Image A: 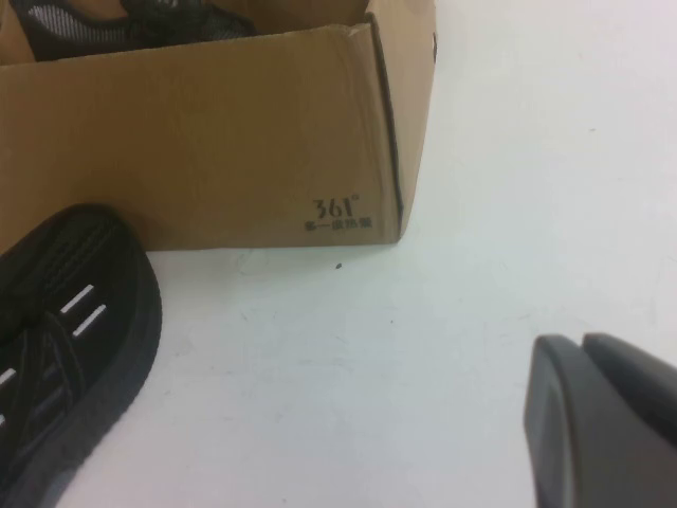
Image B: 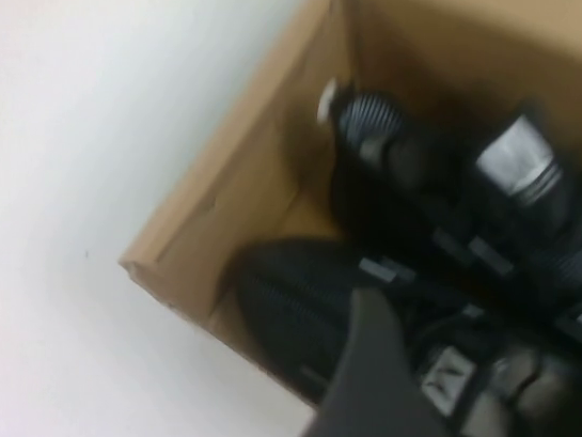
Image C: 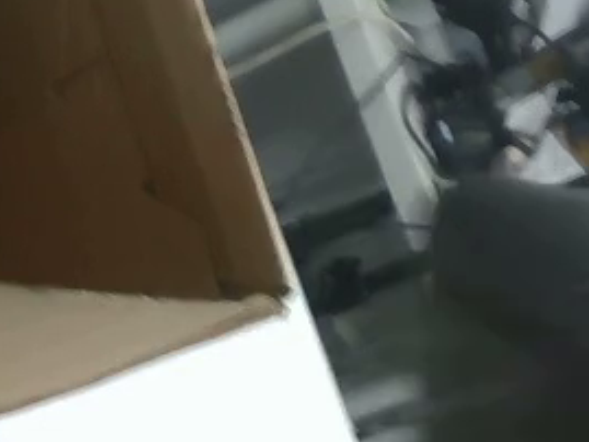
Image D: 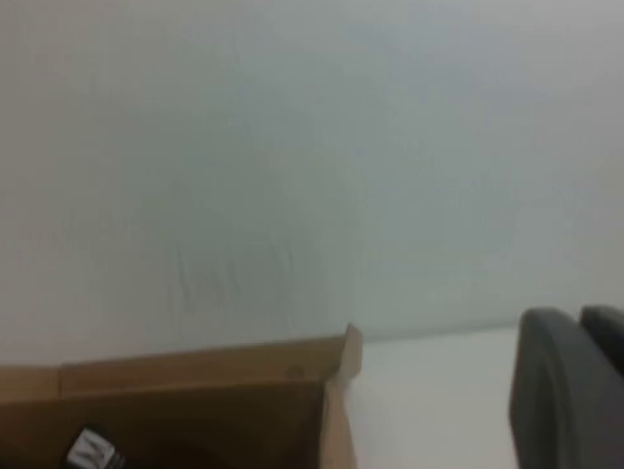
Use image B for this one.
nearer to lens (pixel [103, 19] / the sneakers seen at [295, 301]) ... the sneakers seen at [295, 301]
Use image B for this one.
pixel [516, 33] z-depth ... 33.6 cm
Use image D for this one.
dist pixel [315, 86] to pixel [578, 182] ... 27.6 cm
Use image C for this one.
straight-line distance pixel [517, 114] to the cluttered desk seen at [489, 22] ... 19.6 cm
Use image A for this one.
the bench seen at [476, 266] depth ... 31.9 cm
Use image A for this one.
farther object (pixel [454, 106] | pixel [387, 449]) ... pixel [454, 106]
